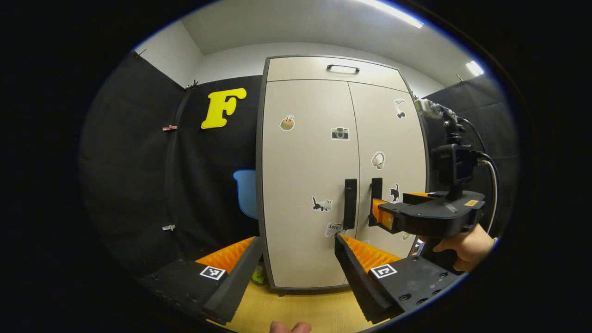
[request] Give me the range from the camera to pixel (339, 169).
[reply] 364 mm from the camera.
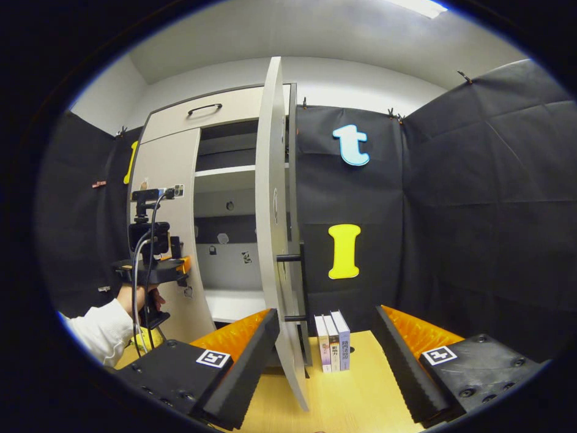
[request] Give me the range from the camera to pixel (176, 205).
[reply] 429 mm from the camera.
